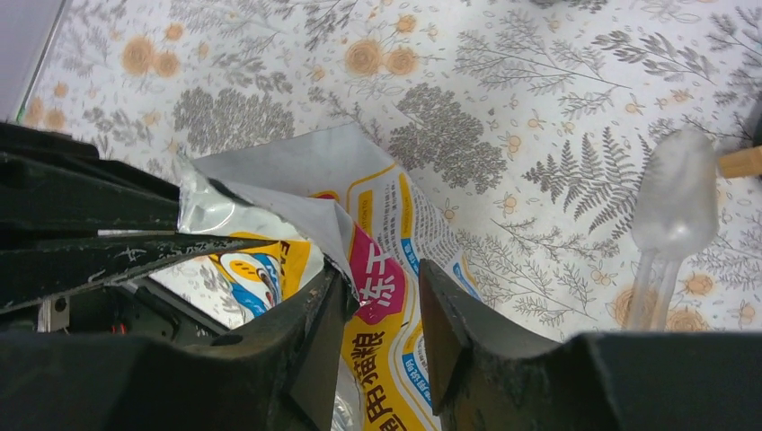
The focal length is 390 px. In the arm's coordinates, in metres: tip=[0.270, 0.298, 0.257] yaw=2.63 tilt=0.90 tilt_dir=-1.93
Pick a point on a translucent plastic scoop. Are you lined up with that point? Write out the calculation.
Translucent plastic scoop: at (676, 222)
Going straight down, the gripper lands at: (432, 240)
Error right in the image ≈ 0.210 m
Error up in the image ≈ 0.017 m
Image right, in the arm's axes = (cos(yaw), sin(yaw)) = (cos(2.63), sin(2.63)) = (-0.872, 0.490)
Image up, in the arm's axes = (-sin(yaw), cos(yaw)) = (-0.490, -0.872)
Move = error right × image right + error up × image up = 0.210 × (-0.872, 0.490) + 0.017 × (-0.490, -0.872) = (-0.191, 0.088) m
Target = tip + move = (0.270, 0.298) + (-0.191, 0.088) = (0.079, 0.386) m
Length of the move = √((-0.191)² + 0.088²) = 0.210 m
Lined up (within 0.02 m)? 0.210 ≥ 0.02, so no
